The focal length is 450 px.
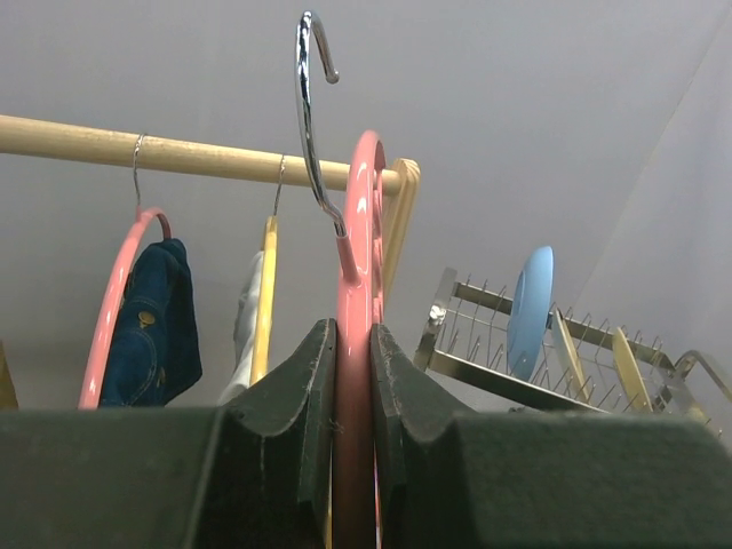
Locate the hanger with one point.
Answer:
(364, 206)

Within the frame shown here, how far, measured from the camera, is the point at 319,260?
2.539 feet

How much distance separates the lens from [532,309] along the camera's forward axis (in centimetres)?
56.4

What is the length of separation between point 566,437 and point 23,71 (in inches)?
26.47

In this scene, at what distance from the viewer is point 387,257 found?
0.512 metres

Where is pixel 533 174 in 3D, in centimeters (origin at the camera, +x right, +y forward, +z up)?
(32.6, 82.6, 19.3)

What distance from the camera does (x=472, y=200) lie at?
813 mm

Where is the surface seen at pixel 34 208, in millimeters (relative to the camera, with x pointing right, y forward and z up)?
(-431, 593, 94)

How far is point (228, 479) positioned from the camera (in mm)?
37

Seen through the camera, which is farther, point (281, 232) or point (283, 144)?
point (281, 232)

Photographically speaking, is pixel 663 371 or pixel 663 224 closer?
pixel 663 371

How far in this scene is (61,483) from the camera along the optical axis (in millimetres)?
30

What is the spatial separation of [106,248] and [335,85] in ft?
1.342

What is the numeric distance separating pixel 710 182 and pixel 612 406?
447 mm

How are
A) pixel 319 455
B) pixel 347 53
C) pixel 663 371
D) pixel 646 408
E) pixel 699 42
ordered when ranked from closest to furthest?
pixel 319 455 < pixel 646 408 < pixel 347 53 < pixel 663 371 < pixel 699 42

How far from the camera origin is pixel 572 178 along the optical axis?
2.810 ft

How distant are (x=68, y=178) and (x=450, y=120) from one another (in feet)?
1.860

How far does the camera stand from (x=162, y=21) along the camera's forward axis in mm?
537
